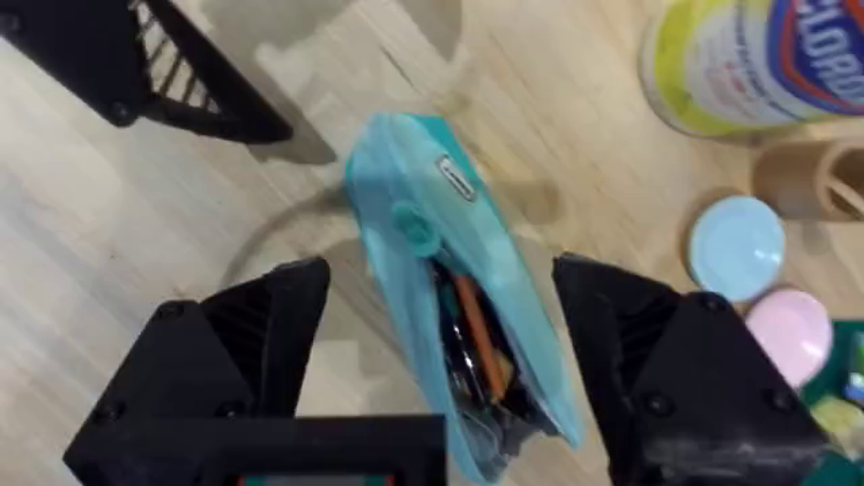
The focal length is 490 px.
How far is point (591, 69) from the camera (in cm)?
35.8
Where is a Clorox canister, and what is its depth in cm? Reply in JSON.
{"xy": [751, 62], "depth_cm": 26.6}
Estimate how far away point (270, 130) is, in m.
0.207
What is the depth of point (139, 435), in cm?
10.1
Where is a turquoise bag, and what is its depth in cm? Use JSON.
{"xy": [421, 201], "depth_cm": 25.2}
